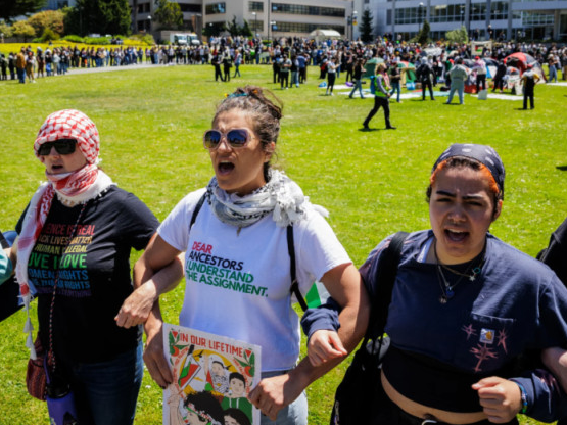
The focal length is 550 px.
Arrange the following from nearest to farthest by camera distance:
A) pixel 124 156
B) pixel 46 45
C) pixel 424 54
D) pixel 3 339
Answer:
pixel 3 339, pixel 124 156, pixel 424 54, pixel 46 45

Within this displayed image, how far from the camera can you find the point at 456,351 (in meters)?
2.06

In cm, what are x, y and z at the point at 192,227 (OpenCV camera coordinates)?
(-43, 7, 257)

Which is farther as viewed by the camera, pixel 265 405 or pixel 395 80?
pixel 395 80

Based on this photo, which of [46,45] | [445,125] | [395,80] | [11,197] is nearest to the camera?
[11,197]

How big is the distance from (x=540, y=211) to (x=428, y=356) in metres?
8.23

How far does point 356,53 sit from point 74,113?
1541 inches

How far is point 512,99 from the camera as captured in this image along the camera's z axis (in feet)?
83.8

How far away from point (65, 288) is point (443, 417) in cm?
194

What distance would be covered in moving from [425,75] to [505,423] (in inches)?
969

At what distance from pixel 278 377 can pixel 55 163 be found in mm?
1656

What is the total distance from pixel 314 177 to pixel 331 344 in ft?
31.7

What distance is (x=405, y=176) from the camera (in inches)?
464

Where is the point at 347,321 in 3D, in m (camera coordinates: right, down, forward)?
(0.26, 0.44, 2.21)

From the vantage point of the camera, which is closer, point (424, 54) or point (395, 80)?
point (395, 80)

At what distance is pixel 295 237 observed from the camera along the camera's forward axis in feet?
7.70

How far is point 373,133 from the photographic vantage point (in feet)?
55.8

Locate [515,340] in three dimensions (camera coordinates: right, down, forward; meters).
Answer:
(0.86, 0.47, 2.04)

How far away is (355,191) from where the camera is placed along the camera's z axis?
1053 cm

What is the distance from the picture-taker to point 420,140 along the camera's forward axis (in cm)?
1577

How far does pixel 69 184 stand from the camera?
2.90 metres

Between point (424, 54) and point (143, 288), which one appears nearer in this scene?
point (143, 288)

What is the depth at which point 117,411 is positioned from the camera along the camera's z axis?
295cm
